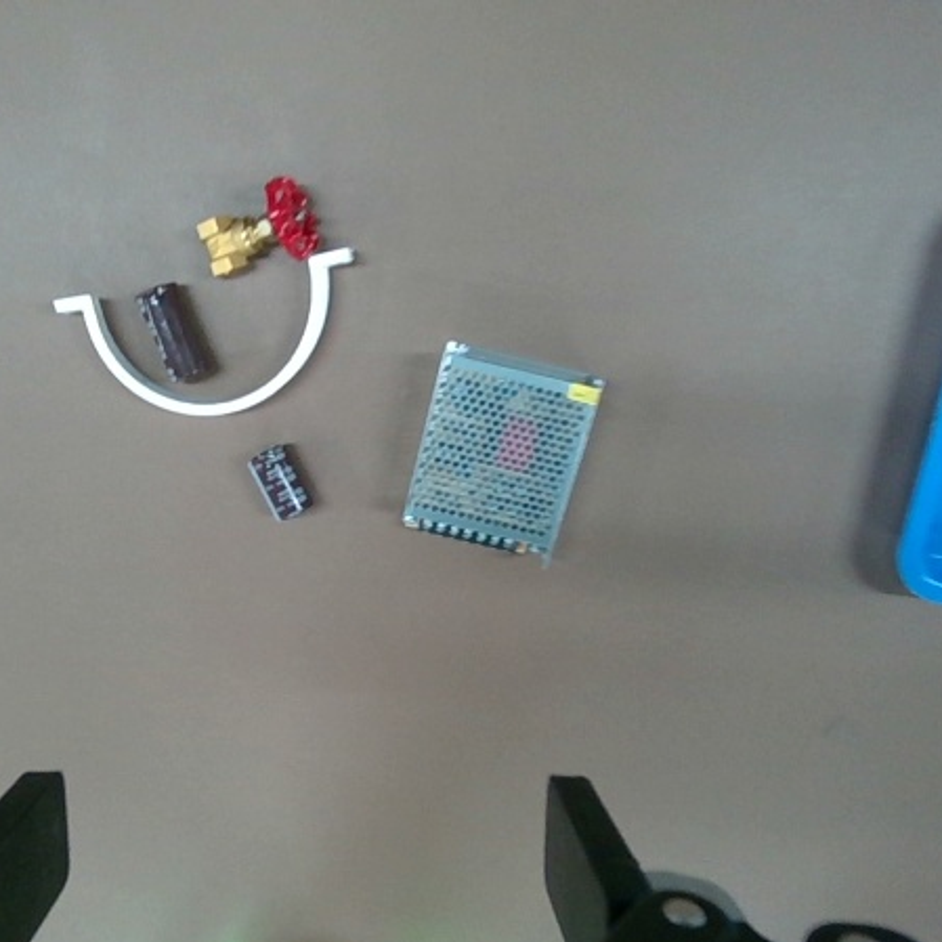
Vertical offset of the white curved bracket near (87, 305) w.r.t. gripper axis, gripper frame. I need it in centimetres.
=> Up: 16.5 centimetres
Sideways move to line up with the white curved bracket near (87, 305), please. I need it in centimetres.
=> Left: 16.7 centimetres
Is the small dark electrolytic capacitor near (166, 309) left or right of the robot hand?
=> Left
Please estimate how far the white curved bracket near (87, 305) lies ahead of the gripper tips along its pointing axis. I need it in centimetres.
=> About 38.3 centimetres
